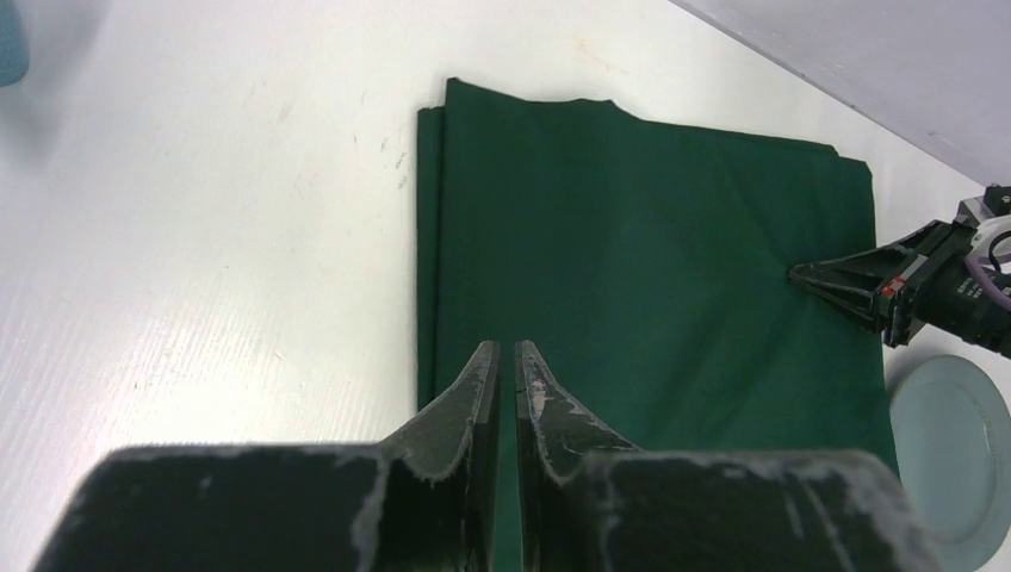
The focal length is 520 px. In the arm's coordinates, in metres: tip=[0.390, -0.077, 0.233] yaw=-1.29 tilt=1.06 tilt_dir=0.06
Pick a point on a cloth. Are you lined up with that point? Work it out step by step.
Cloth: pixel (619, 229)
Spot straight below the gripper: (395, 357)
Gap right in the image ≈ 0.177 m
Gap up in the image ≈ 0.103 m
Image right, in the arm's axes = (cos(yaw), sin(yaw)) = (cos(-1.29), sin(-1.29)) = (0.277, -0.961)
Image up, in the arm's axes = (-sin(yaw), cos(yaw)) = (0.961, 0.277)
Move = gap right · image right + gap up · image up = 0.177 · (0.277, -0.961) + 0.103 · (0.961, 0.277) = (0.148, -0.142) m
New position = tip + move = (0.390, -0.077) + (0.148, -0.142) = (0.538, -0.219) m
Distance to move = √(0.148² + (-0.142)²) = 0.205 m
Lined up (within 0.02 m)? 0.205 ≥ 0.02, so no
